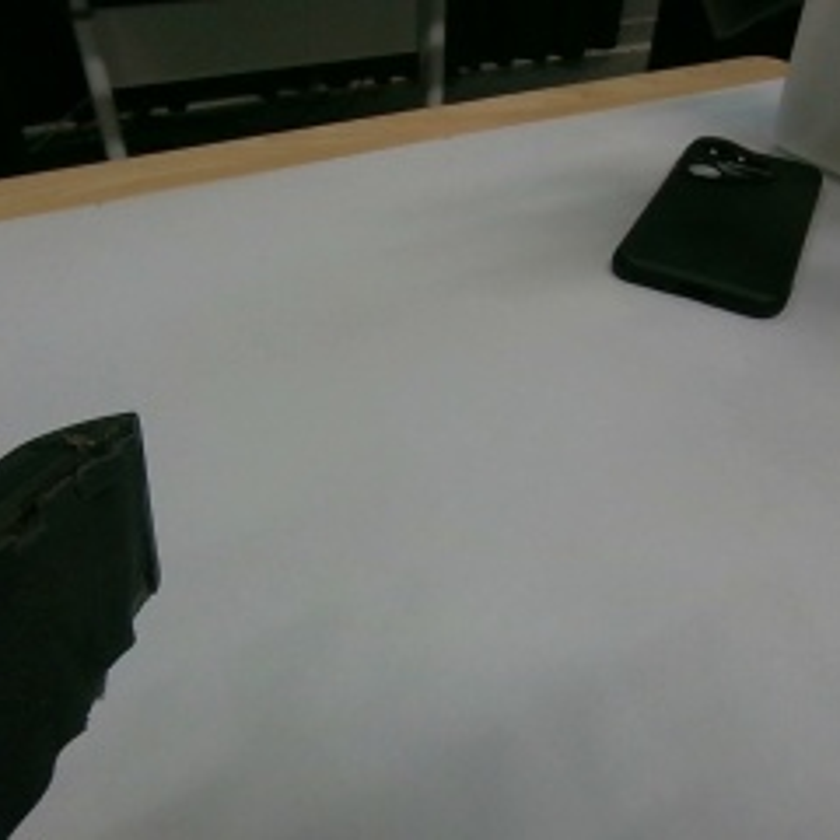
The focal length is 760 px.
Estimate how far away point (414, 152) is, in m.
0.432
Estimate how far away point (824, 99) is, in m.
0.417
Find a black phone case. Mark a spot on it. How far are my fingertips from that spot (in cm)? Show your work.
Where the fingertips would meet: at (524, 465), depth ≈ 11.2 cm
Black phone case: at (708, 250), depth ≈ 34.2 cm
Forward = object depth - fingertip depth = 34.2 - 11.2 = 23.0 cm
Right of the fingertips ≈ 10.5 cm
Down from the fingertips ≈ -8.3 cm
Total distance = √(forward² + right² + down²) = √(23.0² + 10.5² + (-8.3)²) = 26.6 cm
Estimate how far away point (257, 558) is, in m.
0.213
